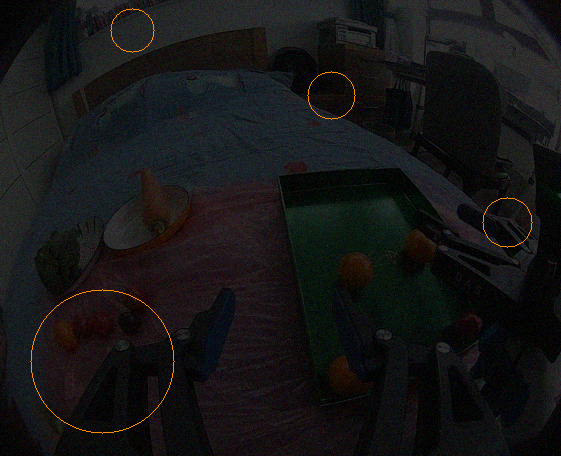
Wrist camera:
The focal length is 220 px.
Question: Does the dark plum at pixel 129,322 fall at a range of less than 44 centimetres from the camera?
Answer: Yes.

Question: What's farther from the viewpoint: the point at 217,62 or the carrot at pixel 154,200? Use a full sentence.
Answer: From the camera's viewpoint, the farther of the point at 217,62 and the carrot at pixel 154,200 is the point at 217,62.

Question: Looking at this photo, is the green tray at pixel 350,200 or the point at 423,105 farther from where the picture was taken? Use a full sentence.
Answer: Ranking the green tray at pixel 350,200 and the point at 423,105 by depth, the farther comes out as the point at 423,105.

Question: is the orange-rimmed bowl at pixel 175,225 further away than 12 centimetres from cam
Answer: Yes.

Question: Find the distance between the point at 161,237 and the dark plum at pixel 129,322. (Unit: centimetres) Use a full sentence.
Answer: A straight line from the point at 161,237 to the dark plum at pixel 129,322 would be 13 centimetres long.

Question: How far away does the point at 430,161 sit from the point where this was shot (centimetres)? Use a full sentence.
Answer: The camera depth at the point at 430,161 is 138 centimetres.

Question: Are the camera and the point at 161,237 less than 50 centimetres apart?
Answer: Yes.

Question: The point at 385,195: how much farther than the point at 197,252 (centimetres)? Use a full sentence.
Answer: The front-to-back separation from the point at 197,252 back to the point at 385,195 is 7 centimetres.

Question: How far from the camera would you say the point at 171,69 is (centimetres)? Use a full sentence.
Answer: The point at 171,69 lies at roughly 102 centimetres from the camera.

